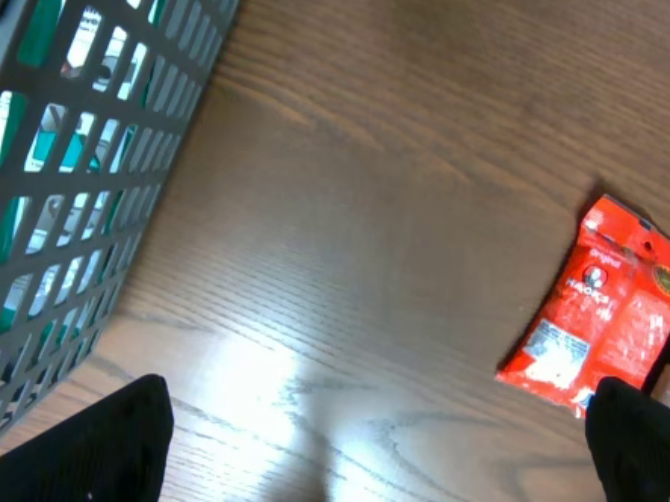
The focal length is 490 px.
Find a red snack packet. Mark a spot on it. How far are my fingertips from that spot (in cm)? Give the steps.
Where the fingertips would meet: pixel (370, 404), depth: about 9.5 cm
Red snack packet: pixel (632, 277), depth: about 37.3 cm
Ahead = object depth - fingertip depth = 37.3 - 9.5 = 27.8 cm
Right of the fingertips: about 19.7 cm
Down from the fingertips: about 0.2 cm
Total distance = sqrt(ahead^2 + right^2 + down^2) = sqrt(27.8^2 + 19.7^2 + 0.2^2) = 34.1 cm
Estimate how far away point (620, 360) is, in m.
0.379
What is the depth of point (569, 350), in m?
0.380
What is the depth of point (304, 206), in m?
0.392
